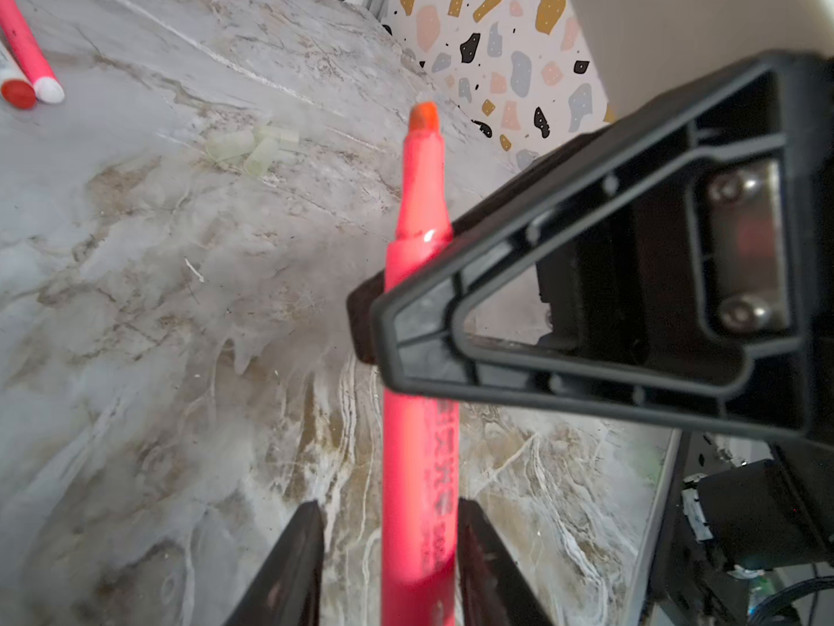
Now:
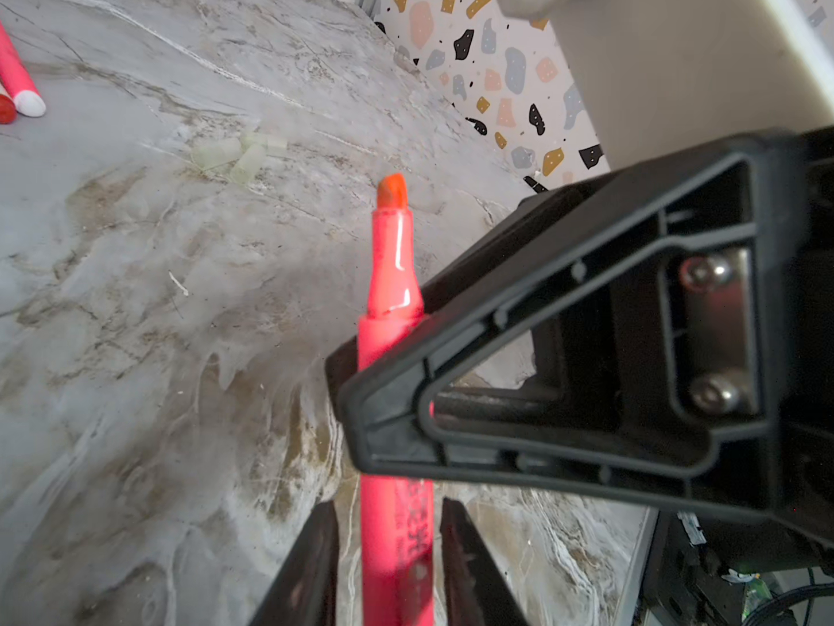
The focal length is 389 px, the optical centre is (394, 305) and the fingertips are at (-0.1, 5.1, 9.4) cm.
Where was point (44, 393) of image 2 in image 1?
[64, 372]
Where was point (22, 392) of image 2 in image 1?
[42, 370]
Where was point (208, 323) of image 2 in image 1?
[223, 309]
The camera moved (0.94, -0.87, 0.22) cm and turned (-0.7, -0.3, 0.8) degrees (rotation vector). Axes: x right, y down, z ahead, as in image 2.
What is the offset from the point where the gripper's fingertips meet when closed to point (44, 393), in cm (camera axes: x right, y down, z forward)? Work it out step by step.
Same point in image 1: (64, 372)
Lens distortion: small
With the camera's turn undone = (64, 372) rotated by (0.7, 0.3, -0.8) degrees = (69, 371)
Shift in x = 69 - 44 = 25 px
Pixels from centre = 69 - 394 = -325 px
Depth = (focal length * move right - pixels from centre * move ahead) / shift = (389 * 0.94 - (-325) * 0.22) / 25 = (365.66 - (-71.5)) / 25 = 437.16 / 25 = 17.5 cm
Right of the camera: about -15.8 cm
Down from the camera: about 3.7 cm
From the fingertips = (right, down, depth) - fingertips = (-15.8, 3.7, 17.5) - (-0.1, 5.1, 9.4) = (-15.7, -1.4, 8.1) cm
Would the fingertips close on that exact spot? no
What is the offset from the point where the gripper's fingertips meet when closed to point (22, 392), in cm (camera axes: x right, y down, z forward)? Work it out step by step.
Same point in image 1: (42, 370)
Lens distortion: small
With the camera's turn undone = (42, 370) rotated by (0.7, 0.3, -0.8) degrees = (47, 370)
Shift in x = 47 - 22 = 25 px
Pixels from centre = 47 - 394 = -347 px
Depth = (focal length * move right - pixels from centre * move ahead) / shift = (389 * 0.94 - (-347) * 0.22) / 25 = (365.66 - (-76.34)) / 25 = 442 / 25 = 17.7 cm
Right of the camera: about -17.0 cm
Down from the camera: about 3.7 cm
From the fingertips = (right, down, depth) - fingertips = (-17.0, 3.7, 17.7) - (-0.1, 5.1, 9.4) = (-16.9, -1.4, 8.3) cm
Would the fingertips close on that exact spot? no
